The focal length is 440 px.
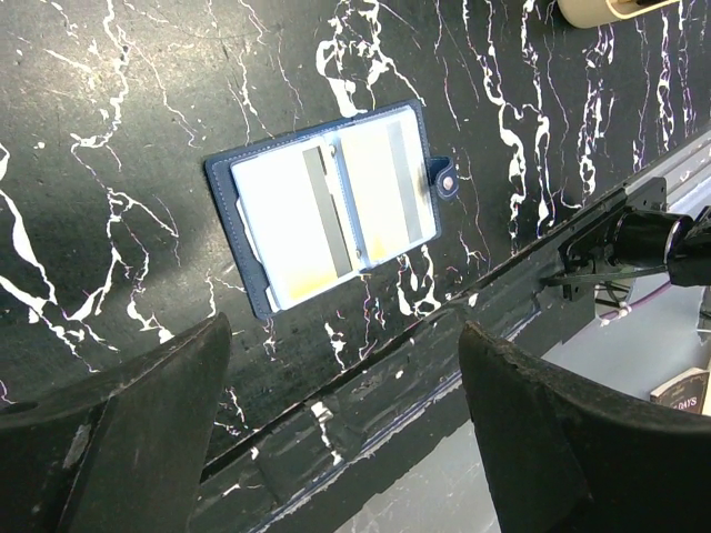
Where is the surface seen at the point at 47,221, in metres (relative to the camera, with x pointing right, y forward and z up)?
(-0.145, 0.207, 0.023)

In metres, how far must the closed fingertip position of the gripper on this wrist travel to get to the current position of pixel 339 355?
0.175

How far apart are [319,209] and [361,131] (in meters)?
0.057

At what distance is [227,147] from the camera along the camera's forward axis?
245mm

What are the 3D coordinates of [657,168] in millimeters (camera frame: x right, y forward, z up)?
(369, 513, 121)

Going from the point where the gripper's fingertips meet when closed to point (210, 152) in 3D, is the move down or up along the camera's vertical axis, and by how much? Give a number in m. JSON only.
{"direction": "up", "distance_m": 0.084}

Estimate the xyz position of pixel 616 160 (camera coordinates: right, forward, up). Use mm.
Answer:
(287, 462, 117)

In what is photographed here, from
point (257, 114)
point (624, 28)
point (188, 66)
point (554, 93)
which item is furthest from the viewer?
point (624, 28)

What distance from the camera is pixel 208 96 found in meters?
0.234

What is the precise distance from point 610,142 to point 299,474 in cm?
44.0

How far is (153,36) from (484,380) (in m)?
0.221

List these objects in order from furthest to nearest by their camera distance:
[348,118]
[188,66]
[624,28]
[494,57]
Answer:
[624,28] > [494,57] > [348,118] > [188,66]

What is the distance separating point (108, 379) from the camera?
90 millimetres

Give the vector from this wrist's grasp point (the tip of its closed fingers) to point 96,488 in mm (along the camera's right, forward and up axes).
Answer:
(-40, -78, -18)

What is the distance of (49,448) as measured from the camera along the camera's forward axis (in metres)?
0.060

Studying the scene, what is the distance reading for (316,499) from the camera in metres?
0.334

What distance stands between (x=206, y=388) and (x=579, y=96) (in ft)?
1.408

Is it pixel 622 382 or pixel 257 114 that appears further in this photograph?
pixel 622 382

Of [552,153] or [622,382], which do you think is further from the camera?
[622,382]

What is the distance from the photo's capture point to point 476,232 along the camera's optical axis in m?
0.368

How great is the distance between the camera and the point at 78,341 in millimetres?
225

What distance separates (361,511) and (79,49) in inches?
14.73

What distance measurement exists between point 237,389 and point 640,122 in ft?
1.630

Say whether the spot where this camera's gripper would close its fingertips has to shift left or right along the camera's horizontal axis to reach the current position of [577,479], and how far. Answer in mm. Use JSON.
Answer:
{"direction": "right", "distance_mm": 40}

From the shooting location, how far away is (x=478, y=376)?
0.125m

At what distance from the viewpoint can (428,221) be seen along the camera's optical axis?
1.053ft

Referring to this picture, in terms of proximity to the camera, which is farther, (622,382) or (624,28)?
(622,382)
